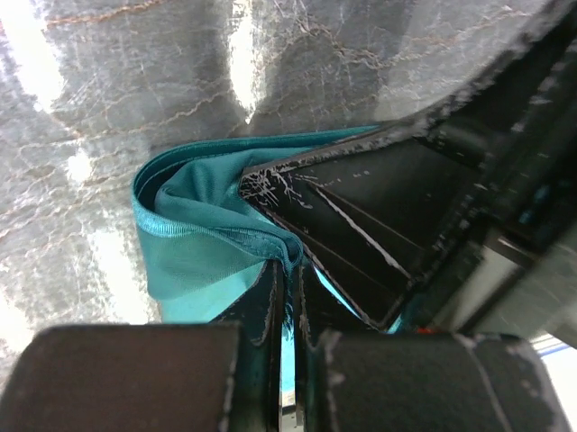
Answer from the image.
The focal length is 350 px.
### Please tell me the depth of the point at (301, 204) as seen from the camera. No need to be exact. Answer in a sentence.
The distance from the camera to the point at (301, 204) is 13 cm.

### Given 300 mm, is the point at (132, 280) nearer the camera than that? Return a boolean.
true

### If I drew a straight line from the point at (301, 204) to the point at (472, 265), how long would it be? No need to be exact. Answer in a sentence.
Between the point at (301, 204) and the point at (472, 265), the distance is 6 cm.

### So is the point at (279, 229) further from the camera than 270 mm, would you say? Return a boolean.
false

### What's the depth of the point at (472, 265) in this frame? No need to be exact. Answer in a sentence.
The camera sees the point at (472, 265) at a depth of 8 cm.

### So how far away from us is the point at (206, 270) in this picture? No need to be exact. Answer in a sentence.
From where the picture was taken, the point at (206, 270) is about 14 cm away.

